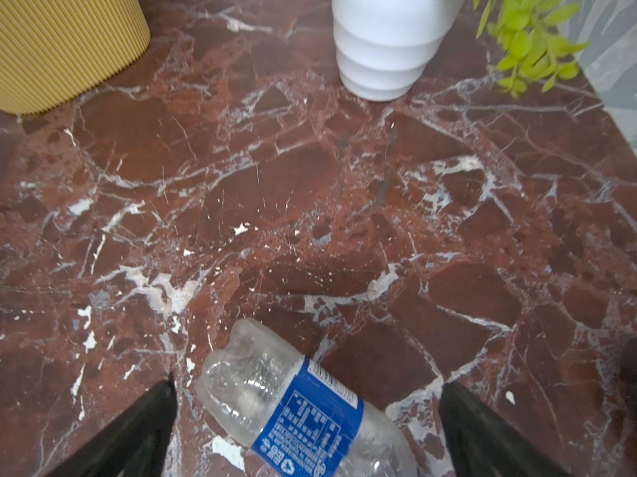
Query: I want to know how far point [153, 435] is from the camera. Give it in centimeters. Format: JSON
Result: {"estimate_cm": 7.8}
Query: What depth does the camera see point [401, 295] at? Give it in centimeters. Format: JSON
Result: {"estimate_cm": 22.6}
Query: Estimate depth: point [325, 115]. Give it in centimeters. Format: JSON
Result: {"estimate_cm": 30.2}
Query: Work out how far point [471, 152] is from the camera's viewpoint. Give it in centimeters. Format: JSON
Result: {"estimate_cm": 28.9}
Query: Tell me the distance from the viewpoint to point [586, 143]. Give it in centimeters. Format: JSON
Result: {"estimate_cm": 30.0}
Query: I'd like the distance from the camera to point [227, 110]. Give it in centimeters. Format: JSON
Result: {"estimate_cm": 30.0}
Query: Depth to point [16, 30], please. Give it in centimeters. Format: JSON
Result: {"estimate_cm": 24.1}
